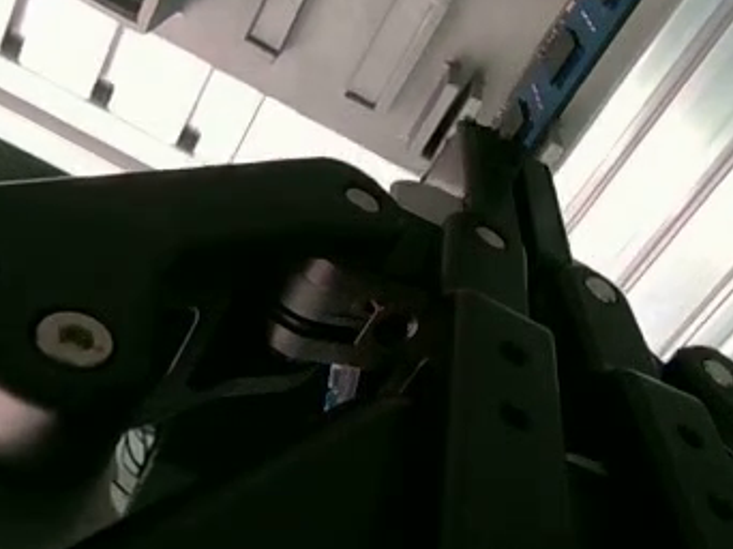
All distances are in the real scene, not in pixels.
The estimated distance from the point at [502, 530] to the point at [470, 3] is 11 inches.
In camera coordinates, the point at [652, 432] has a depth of 4 inches.
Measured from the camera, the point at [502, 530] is 3 inches away.
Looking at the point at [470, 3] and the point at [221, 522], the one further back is the point at [470, 3].
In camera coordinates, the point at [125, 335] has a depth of 3 inches.
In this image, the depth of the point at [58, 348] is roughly 3 inches.
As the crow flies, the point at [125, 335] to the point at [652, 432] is 2 inches.
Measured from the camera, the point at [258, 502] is 3 inches away.
